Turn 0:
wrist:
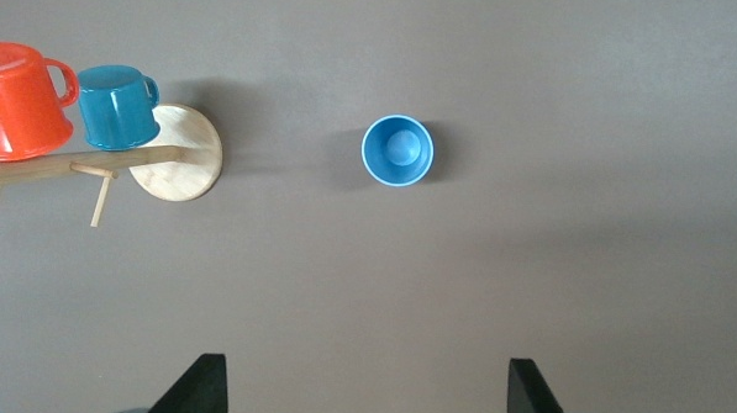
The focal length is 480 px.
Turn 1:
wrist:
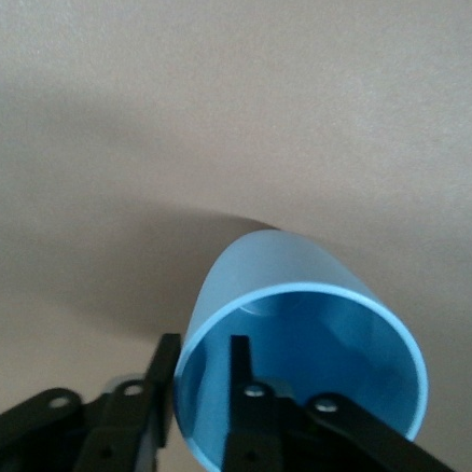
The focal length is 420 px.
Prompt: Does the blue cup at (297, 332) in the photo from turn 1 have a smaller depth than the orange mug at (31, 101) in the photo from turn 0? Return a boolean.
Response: True

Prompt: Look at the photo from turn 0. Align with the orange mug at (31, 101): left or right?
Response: left

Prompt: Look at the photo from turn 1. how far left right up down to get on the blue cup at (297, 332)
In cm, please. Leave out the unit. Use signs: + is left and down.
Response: [-4.4, -0.1]

